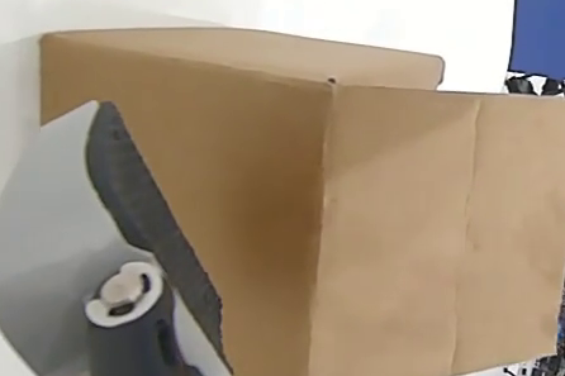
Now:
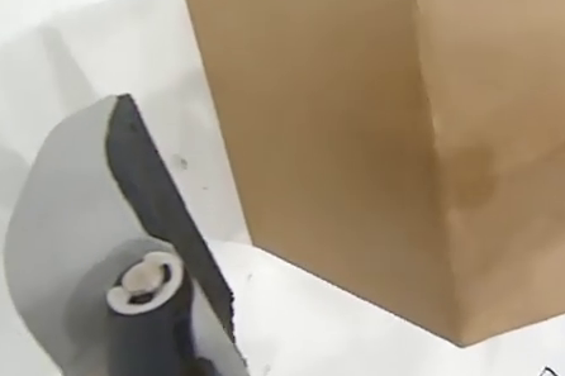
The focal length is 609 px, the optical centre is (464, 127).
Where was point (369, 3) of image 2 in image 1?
moved
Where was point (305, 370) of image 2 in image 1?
out of view
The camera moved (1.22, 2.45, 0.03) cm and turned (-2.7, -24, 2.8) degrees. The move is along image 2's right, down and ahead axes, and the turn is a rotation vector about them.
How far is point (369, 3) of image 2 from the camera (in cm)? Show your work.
Match in image 1: it moved, so can't triangulate
Depth ≈ 11.0 cm
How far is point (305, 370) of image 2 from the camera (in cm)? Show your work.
Match in image 1: out of view, so can't triangulate
Depth ≈ 20.5 cm
